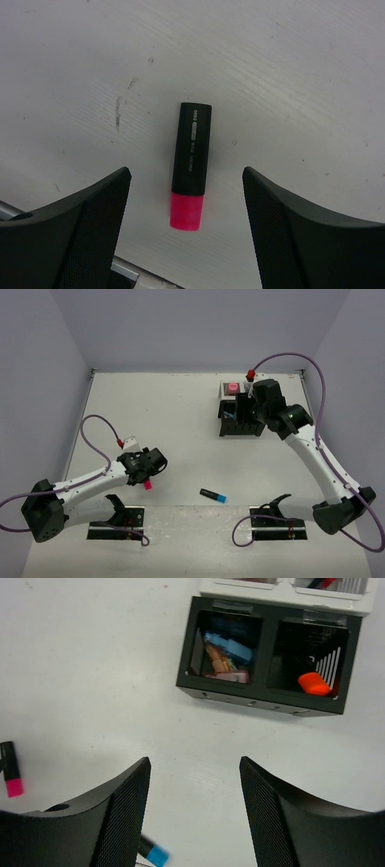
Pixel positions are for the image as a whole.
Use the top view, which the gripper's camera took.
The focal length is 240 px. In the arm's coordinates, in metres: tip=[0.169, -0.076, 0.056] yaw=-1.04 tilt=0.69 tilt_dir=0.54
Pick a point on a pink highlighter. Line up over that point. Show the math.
Pink highlighter: at (190, 165)
Where the gripper would land: (185, 171)
Error right in the image ≈ 0.005 m
Error up in the image ≈ 0.004 m
Image right, in the arm's axes = (cos(yaw), sin(yaw)) = (cos(-1.04), sin(-1.04)) = (0.506, -0.862)
Image up, in the arm's axes = (-sin(yaw), cos(yaw)) = (0.862, 0.506)
Move = error right · image right + error up · image up = 0.005 · (0.506, -0.862) + 0.004 · (0.862, 0.506) = (0.006, -0.002) m
New position = tip + move = (0.169, -0.076) + (0.006, -0.002) = (0.175, -0.078) m
Distance to move = √(0.006² + (-0.002)²) = 0.006 m
Lined up before moving (within 0.02 m)? 0.006 < 0.02, so yes
